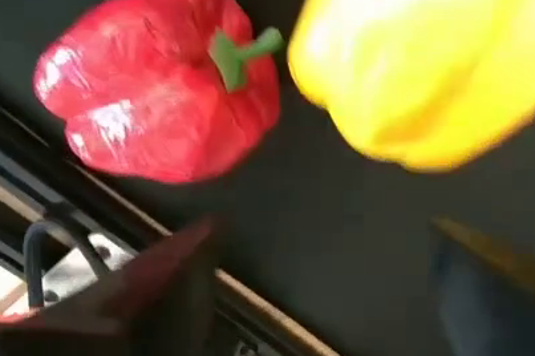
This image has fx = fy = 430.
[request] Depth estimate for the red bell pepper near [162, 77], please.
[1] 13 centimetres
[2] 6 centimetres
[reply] [1]
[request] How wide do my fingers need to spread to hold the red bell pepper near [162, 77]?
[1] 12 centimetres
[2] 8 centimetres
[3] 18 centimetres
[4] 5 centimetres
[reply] [2]
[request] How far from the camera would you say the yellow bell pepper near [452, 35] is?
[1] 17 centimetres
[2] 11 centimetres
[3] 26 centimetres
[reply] [2]
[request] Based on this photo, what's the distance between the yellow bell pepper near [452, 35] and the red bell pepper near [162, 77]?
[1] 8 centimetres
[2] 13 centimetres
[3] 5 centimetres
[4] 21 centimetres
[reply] [1]
